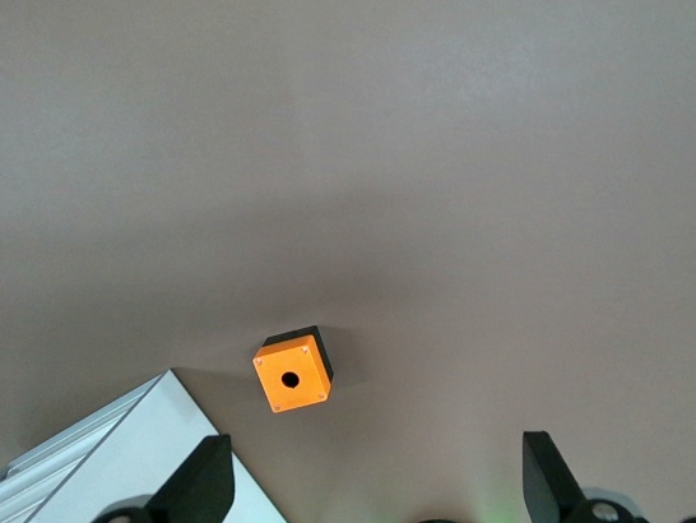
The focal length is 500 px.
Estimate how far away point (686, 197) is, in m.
0.607
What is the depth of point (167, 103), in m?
0.576
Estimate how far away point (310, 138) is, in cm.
58.7
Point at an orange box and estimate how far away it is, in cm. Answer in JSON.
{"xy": [293, 366], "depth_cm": 59.5}
